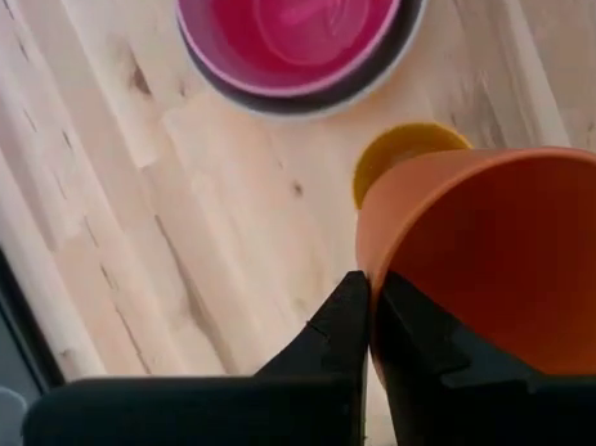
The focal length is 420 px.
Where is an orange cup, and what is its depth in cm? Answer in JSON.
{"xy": [527, 233], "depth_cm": 14.7}
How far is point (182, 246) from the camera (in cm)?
39.4
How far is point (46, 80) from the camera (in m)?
0.391
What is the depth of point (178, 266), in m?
0.399
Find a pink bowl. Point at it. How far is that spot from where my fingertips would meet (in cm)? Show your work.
Where the fingertips would meet: pixel (373, 291), depth ≈ 11.0 cm
Pink bowl: pixel (281, 36), depth ≈ 32.0 cm
Forward = object depth - fingertip depth = 32.0 - 11.0 = 21.0 cm
Right of the fingertips ≈ -5.1 cm
Down from the fingertips ≈ -16.0 cm
Total distance = sqrt(forward^2 + right^2 + down^2) = sqrt(21.0^2 + (-5.1)^2 + (-16.0)^2) = 26.9 cm
